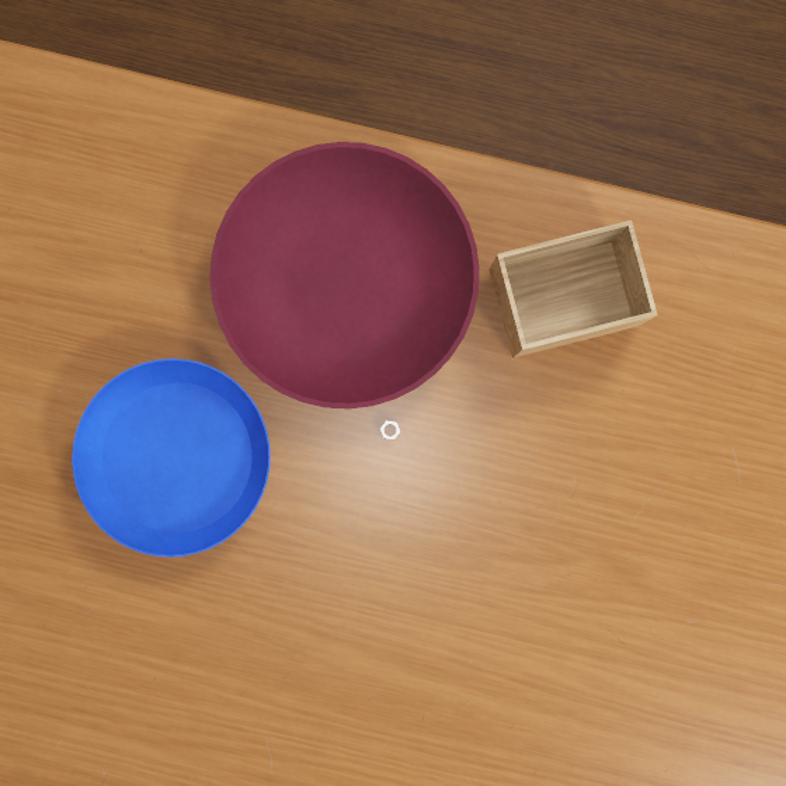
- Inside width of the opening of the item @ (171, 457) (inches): 4.1
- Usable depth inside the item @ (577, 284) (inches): 1.7
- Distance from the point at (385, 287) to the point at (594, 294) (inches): 4.6
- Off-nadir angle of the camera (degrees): 4
